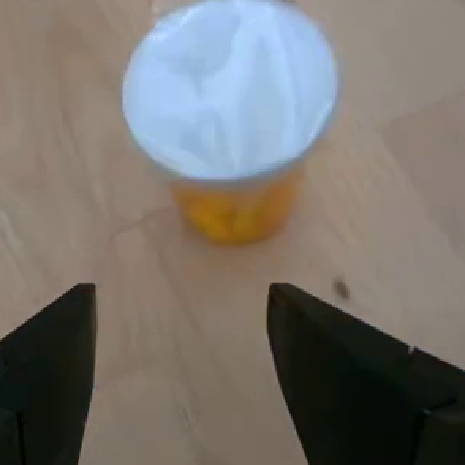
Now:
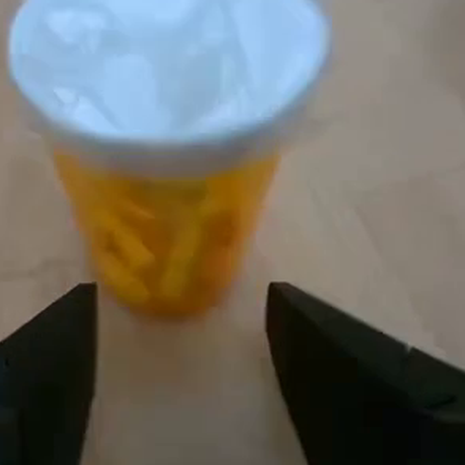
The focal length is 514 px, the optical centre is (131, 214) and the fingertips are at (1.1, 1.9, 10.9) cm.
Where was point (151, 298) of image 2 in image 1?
[228, 234]
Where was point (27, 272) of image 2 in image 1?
[135, 224]
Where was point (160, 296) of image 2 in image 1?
[235, 232]
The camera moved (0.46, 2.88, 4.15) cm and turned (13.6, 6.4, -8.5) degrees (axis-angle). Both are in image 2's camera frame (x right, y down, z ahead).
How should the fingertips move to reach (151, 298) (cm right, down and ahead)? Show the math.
Match in image 1: (228, 234)
Lens distortion: small
Without the rotation = (228, 234) rotated by (-13.6, -6.4, 8.5) degrees = (159, 369)
Parallax in y = 369 - 298 = 71 px
Pixels from centre = 369 - 214 = 155 px
Depth = (focal length · move down - pixels from centre · move ahead) / parallax = (514 · 2.88 - 155 · 4.15) / 71 = (1480.32 - 643.25) / 71 = 837.07 / 71 = 11.8 cm
Right of the camera = (x - centre x) · depth / focal length = (151 - 131) · 11.8 / 514 = 0.5 cm
Down from the camera = (y - centre y) · depth / focal length = (298 - 214) · 11.8 / 514 = 1.9 cm
Offset = (right, down, depth) - fingertips = (0.5, 1.9, 11.8) - (1.1, 1.9, 10.9) = (-0.6, 0.0, 0.9) cm
Between the fingers? maybe
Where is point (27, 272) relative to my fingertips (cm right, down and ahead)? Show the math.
Match in image 1: (135, 224)
Lens distortion: small
Without the rotation = (135, 224) rotated by (-13.6, -6.4, 8.5) degrees = (66, 345)
Parallax in y = 345 - 272 = 73 px
Pixels from centre = 345 - 214 = 131 px
Depth = (focal length · move down - pixels from centre · move ahead) / parallax = (514 · 2.88 - 131 · 4.15) / 73 = (1480.32 - 543.65) / 73 = 936.67 / 73 = 12.8 cm
Right of the camera = (x - centre x) · depth / focal length = (27 - 131) · 12.8 / 514 = -2.6 cm
Down from the camera = (y - centre y) · depth / focal length = (272 - 214) · 12.8 / 514 = 1.4 cm
Offset = (right, down, depth) - fingertips = (-2.6, 1.4, 12.8) - (1.1, 1.9, 10.9) = (-3.7, -0.5, 1.9) cm
Between the fingers? no
